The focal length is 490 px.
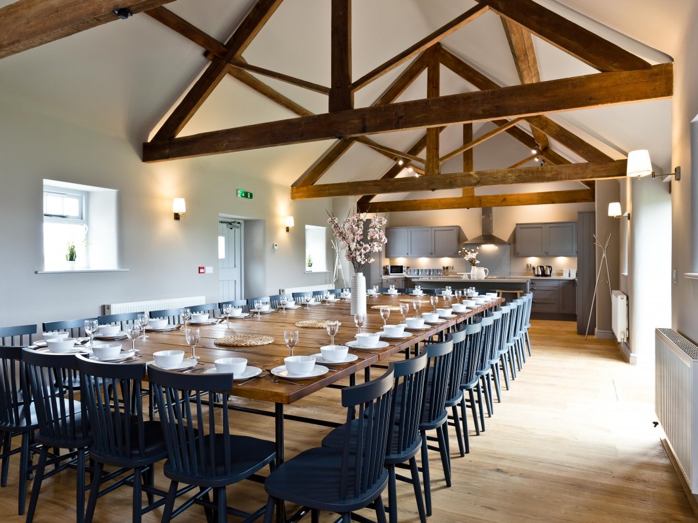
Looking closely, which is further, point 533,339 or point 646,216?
point 533,339

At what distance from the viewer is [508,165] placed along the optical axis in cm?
1105

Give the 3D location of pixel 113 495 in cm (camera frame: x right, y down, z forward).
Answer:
(-130, 129, 268)

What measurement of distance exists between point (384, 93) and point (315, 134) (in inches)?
147

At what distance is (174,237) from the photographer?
241 inches

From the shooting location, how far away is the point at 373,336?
2786mm

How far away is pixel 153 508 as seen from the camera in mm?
2127

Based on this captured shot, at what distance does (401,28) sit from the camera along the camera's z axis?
685 centimetres

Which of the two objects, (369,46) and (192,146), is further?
(369,46)

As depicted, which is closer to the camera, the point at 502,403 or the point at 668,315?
the point at 502,403

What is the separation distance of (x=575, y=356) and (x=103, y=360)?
228 inches

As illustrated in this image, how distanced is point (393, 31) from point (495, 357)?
15.9ft

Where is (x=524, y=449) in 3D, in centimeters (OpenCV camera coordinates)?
(118, 127, 335)

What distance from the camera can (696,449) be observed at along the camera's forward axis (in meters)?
2.36

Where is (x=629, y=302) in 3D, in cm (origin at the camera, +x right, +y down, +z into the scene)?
(362, 53, 645)

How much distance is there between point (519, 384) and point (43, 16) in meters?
4.87

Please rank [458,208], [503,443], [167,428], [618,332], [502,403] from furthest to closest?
[458,208] > [618,332] > [502,403] > [503,443] > [167,428]

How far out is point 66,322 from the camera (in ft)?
11.5

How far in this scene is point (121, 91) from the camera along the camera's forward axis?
16.5ft

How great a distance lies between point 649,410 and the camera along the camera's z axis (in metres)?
4.24

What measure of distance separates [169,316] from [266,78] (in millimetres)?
3484

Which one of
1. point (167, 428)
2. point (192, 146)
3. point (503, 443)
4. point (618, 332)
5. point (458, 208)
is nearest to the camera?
point (167, 428)

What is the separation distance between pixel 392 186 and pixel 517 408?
185 inches
